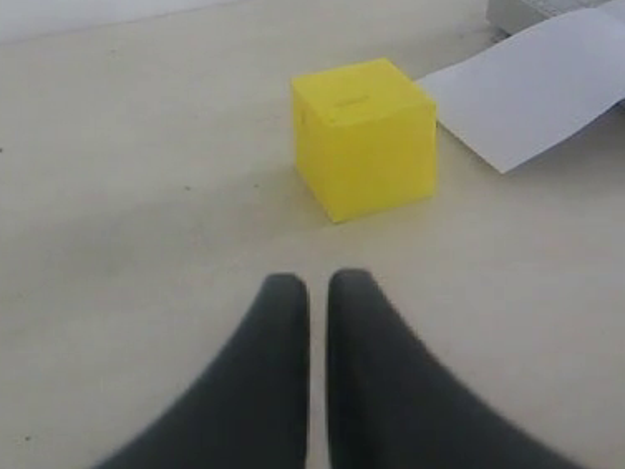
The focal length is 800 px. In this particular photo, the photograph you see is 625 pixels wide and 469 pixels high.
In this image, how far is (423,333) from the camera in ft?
1.214

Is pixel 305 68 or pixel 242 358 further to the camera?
pixel 305 68

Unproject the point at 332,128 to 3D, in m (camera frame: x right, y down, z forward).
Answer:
(0.010, -0.053, 0.396)

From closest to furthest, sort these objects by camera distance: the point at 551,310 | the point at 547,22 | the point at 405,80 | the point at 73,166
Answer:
the point at 551,310 < the point at 405,80 < the point at 73,166 < the point at 547,22

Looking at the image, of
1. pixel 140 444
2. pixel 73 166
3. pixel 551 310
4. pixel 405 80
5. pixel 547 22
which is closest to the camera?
pixel 140 444

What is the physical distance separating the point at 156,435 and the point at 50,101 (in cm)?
50.1

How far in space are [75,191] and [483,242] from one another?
23.0 cm

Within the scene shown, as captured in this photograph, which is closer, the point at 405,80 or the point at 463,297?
the point at 463,297

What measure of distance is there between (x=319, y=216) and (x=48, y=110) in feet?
0.703

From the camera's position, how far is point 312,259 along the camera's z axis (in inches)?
16.17

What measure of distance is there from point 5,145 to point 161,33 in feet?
0.567

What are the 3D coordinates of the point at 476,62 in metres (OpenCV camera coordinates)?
(0.108, -0.114, 0.519)

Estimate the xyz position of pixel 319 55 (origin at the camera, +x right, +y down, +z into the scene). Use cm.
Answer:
(0.5, -13.3, 58.4)

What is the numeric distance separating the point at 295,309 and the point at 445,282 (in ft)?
0.981

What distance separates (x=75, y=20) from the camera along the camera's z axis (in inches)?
25.39

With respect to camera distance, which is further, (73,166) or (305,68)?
(305,68)

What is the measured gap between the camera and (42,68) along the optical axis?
0.572 meters

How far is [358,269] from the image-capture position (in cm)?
40.3

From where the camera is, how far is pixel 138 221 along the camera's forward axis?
0.437 metres

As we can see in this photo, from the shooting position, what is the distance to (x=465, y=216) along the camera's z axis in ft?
1.429

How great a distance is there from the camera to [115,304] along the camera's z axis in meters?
0.389

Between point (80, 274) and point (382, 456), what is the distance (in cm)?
35.5

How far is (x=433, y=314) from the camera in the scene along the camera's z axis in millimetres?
380
